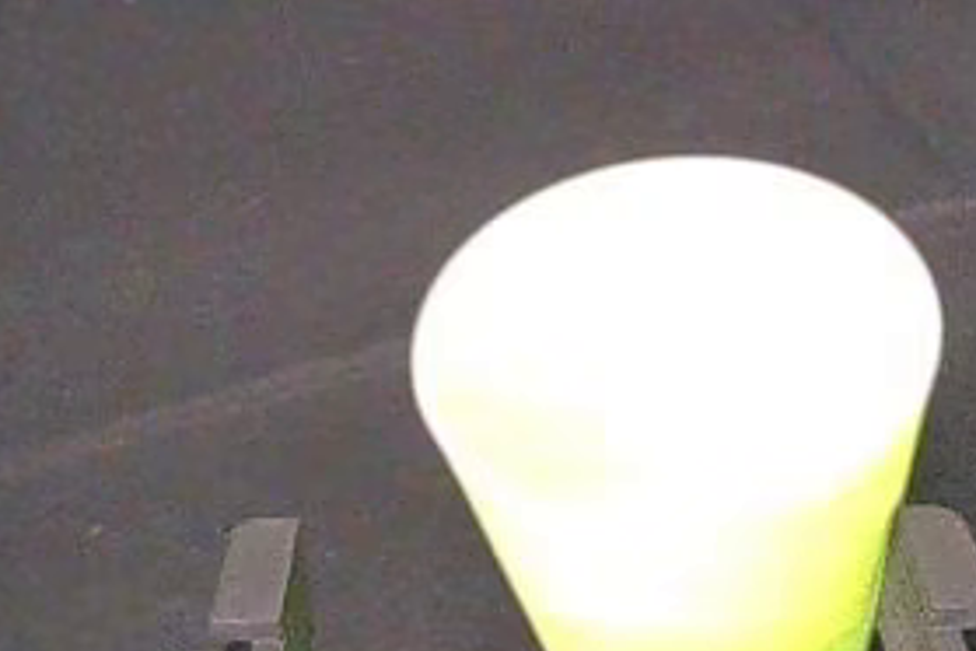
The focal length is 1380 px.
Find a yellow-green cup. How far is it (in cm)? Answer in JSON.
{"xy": [676, 362], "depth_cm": 18.6}
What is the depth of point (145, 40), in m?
0.379
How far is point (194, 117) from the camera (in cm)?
35.2
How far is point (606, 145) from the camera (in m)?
0.324
